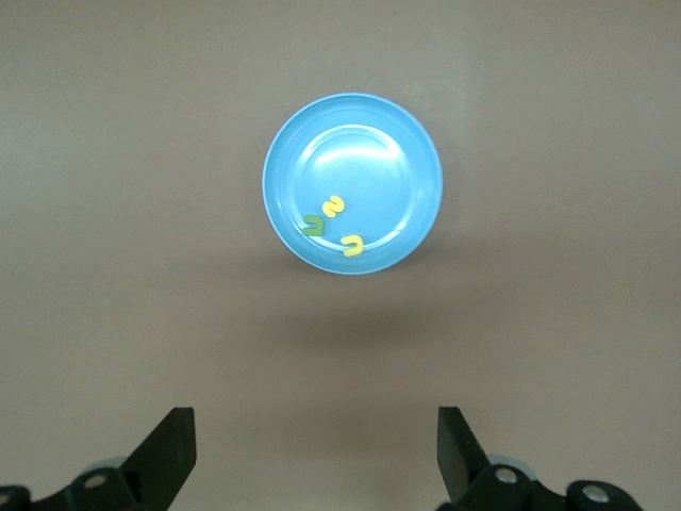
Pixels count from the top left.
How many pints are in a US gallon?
There are 8 pints in a US gallon.
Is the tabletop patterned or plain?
The tabletop is a plain beige-grey with no printed pattern.
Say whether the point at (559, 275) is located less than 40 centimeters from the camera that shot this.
no
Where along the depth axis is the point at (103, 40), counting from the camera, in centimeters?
45.3 centimeters
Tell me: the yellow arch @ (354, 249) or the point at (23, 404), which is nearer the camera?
the yellow arch @ (354, 249)
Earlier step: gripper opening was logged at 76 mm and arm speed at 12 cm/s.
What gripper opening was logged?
The logged gripper opening was 76 mm.
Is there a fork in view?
No, there isn't.
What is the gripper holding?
Nothing, it's empty.
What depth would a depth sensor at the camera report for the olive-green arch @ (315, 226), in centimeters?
48.0 centimeters
